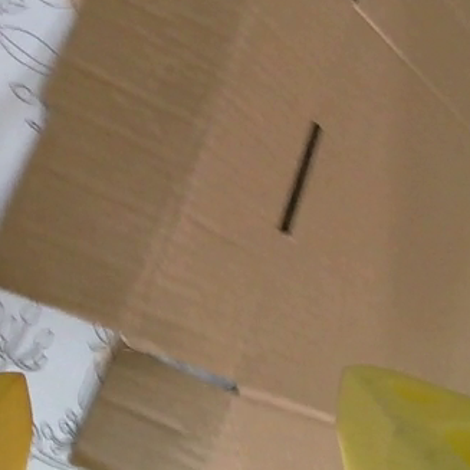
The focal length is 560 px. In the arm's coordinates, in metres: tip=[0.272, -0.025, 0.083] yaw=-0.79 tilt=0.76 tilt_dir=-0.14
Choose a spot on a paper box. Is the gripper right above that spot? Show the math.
Paper box: pixel (314, 177)
Spot straight below the gripper: (29, 318)
Offset right in the image ≈ 0.095 m
Offset up in the image ≈ 0.036 m
Image right, in the arm's axes = (cos(yaw), sin(yaw)) = (cos(-0.79), sin(-0.79)) = (0.704, -0.710)
Image up, in the arm's axes = (-sin(yaw), cos(yaw)) = (0.710, 0.704)
Move = offset right * image right + offset up * image up = 0.095 * (0.704, -0.710) + 0.036 * (0.710, 0.704) = (0.092, -0.042) m
Target = tip + move = (0.272, -0.025) + (0.092, -0.042) = (0.364, -0.067) m
Distance to move = sqrt(0.092^2 + (-0.042)^2) = 0.101 m
Lined up (within 0.02 m)? 0.101 >= 0.02, so no
